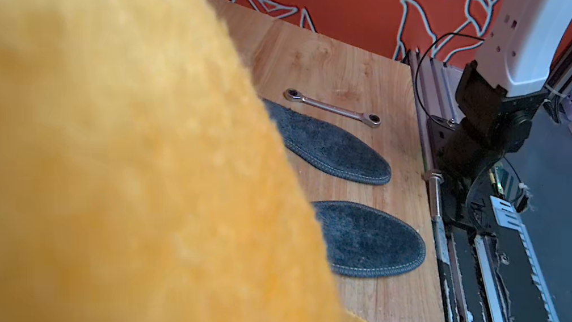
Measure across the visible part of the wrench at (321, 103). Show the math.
True size ≈ 14.4 cm
Edge pixels: (284, 91), (380, 123)
Size in the image = √((380 − 284)² + (123 − 91)²) = 101 px
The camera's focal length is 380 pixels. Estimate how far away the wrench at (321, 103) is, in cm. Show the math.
Depth = focal length × true size ÷ size in the image = 380 × 14.4 ÷ 101 = 54.2 cm
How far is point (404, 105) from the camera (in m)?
0.605
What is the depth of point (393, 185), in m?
0.466
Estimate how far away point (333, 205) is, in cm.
40.7
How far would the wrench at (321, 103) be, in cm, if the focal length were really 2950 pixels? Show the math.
Depth = focal length × true size ÷ size in the image = 2950 × 14.4 ÷ 101 = 420.6 cm
